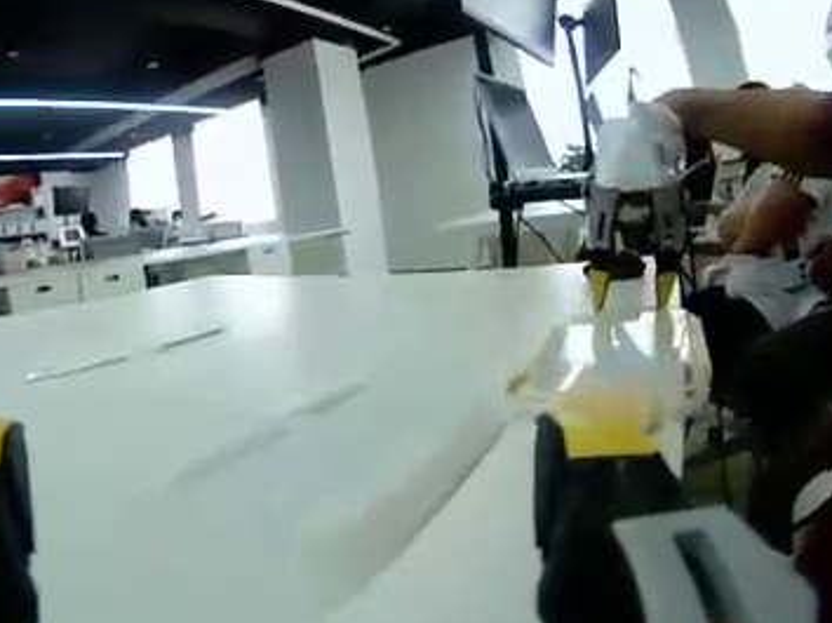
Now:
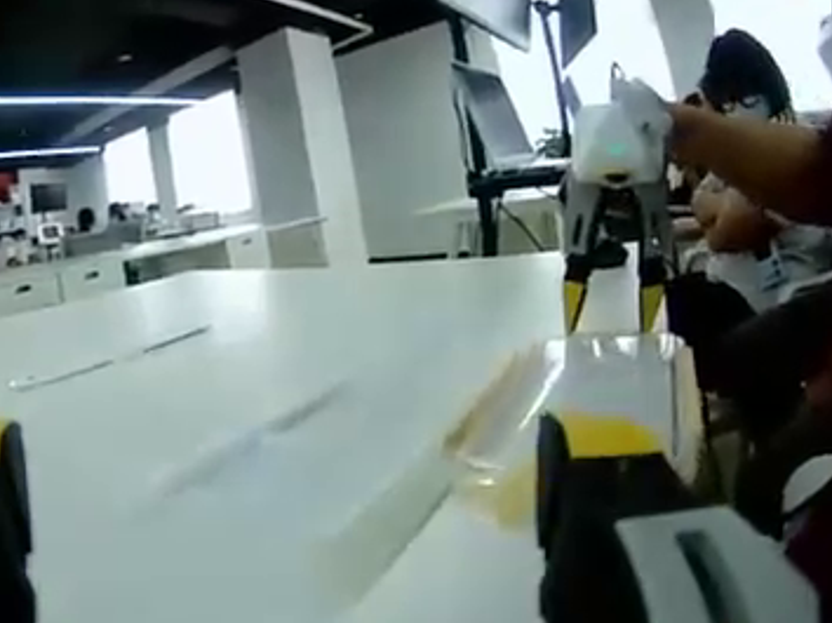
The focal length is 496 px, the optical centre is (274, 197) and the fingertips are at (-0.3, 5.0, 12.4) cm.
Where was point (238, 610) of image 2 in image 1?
[240, 600]
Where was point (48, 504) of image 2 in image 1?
[49, 502]
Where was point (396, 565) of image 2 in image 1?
[401, 557]
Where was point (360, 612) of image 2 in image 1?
[364, 606]
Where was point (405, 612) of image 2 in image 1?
[408, 603]
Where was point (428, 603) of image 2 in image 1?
[432, 594]
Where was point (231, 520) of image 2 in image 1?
[238, 513]
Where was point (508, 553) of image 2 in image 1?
[514, 547]
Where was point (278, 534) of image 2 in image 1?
[284, 527]
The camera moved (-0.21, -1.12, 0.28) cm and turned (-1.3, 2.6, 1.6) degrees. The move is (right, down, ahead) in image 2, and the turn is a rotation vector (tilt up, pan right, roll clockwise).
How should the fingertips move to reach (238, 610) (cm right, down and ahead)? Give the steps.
In image 1: (240, 600)
Lens distortion: too large to triangulate
Estimated depth ≈ 15.5 cm
Right of the camera ≈ -1.5 cm
Down from the camera ≈ 17.5 cm
Offset = (right, down, depth) − fingertips = (-1.5, 17.5, 15.5) − (-0.3, 5.0, 12.4) = (-1.2, 12.5, 3.1) cm
Between the fingers? no
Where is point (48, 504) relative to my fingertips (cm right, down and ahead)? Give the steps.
In image 1: (49, 502)
Lens distortion: too large to triangulate
Estimated depth ≈ 25.0 cm
Right of the camera ≈ -14.6 cm
Down from the camera ≈ 19.8 cm
Offset = (right, down, depth) − fingertips = (-14.6, 19.8, 25.0) − (-0.3, 5.0, 12.4) = (-14.3, 14.8, 12.6) cm
Between the fingers? no
